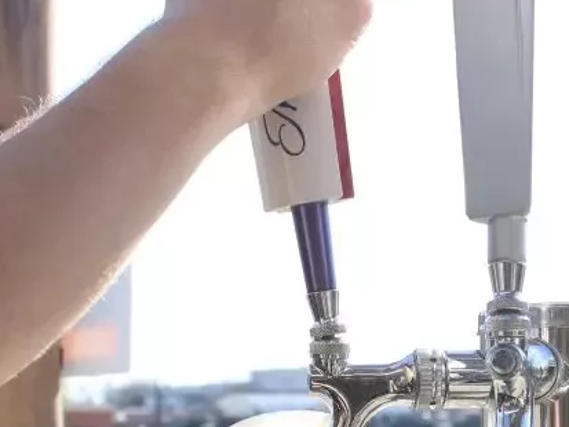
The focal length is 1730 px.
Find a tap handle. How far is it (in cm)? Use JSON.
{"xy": [303, 150], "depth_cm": 78.6}
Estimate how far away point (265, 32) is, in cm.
74.7
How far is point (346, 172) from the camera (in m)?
0.79
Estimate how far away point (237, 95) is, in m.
0.76
